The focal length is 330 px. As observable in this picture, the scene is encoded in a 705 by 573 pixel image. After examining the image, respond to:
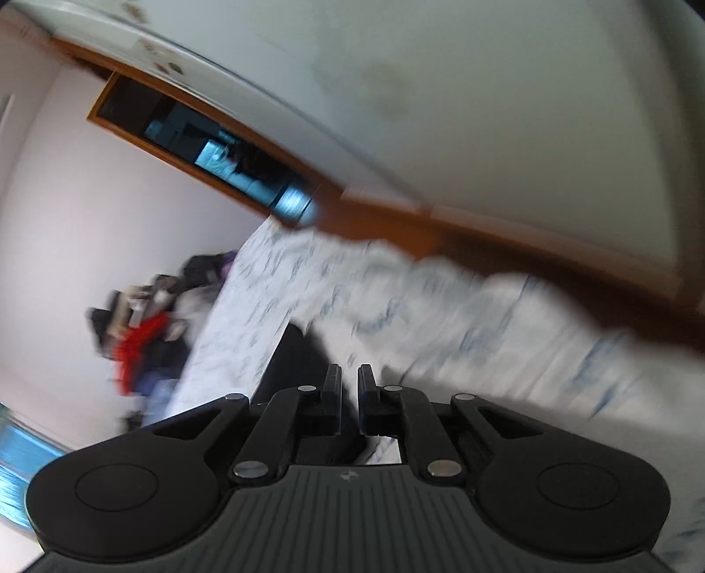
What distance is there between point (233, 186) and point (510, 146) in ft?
8.426

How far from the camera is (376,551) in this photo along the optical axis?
0.041 m

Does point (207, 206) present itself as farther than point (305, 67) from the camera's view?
Yes

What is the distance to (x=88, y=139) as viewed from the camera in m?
1.850

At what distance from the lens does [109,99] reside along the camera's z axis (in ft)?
6.019

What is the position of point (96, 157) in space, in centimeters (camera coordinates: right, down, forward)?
(-206.6, -114.9, 192.5)

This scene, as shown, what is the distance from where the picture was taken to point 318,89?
0.516 m

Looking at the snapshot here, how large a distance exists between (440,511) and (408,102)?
47.0 centimetres

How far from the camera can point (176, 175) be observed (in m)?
2.253

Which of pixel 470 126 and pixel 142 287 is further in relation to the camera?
pixel 142 287

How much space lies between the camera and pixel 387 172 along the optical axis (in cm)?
80.9

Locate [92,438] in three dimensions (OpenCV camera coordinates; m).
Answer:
(-2.584, 1.413, 2.346)

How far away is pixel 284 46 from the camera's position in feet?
1.300

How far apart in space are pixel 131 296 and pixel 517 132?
2666 millimetres

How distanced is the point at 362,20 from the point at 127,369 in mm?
2434

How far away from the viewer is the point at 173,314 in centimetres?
225.4

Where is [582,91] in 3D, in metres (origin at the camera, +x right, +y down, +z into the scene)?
(0.190, -0.169, 0.179)

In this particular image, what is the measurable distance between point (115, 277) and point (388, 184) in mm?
2437

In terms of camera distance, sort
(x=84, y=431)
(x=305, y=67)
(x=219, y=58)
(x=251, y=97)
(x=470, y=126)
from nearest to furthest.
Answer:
(x=470, y=126)
(x=305, y=67)
(x=219, y=58)
(x=251, y=97)
(x=84, y=431)

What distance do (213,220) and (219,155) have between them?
886 mm

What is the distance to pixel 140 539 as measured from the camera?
36 millimetres

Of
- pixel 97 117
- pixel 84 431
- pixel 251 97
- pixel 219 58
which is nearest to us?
pixel 219 58

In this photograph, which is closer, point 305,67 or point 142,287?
point 305,67
